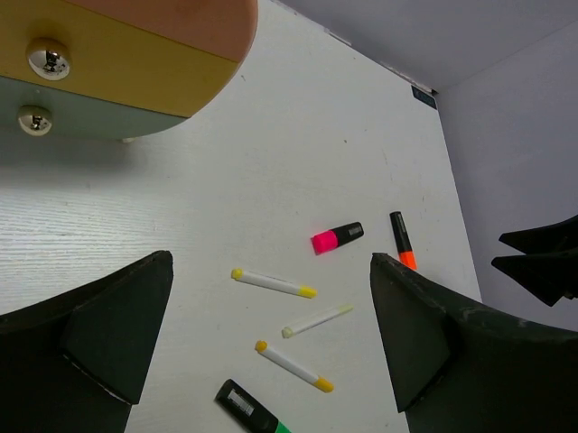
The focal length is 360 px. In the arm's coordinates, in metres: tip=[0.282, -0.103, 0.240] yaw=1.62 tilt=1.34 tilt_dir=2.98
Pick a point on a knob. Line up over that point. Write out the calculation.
Knob: at (34, 119)
Spot straight below the gripper: (112, 310)
Offset right in the image: about -0.093 m
Offset up in the image: about 0.121 m
Image right, in the arm's axes = (cos(yaw), sin(yaw)) = (cos(1.62), sin(1.62)) = (-0.049, 0.999)
Image up, in the arm's axes = (-sin(yaw), cos(yaw)) = (-0.999, -0.049)
Move = offset right * image right + offset up * image up = -0.093 * (-0.049, 0.999) + 0.121 * (-0.999, -0.049) = (-0.116, -0.099) m
Goal = tip + move = (0.282, -0.103) + (-0.116, -0.099) = (0.166, -0.202) m
Length of the move = sqrt((-0.116)^2 + (-0.099)^2) = 0.153 m
Lined up before the move (within 0.02 m)? 0.153 >= 0.02, so no
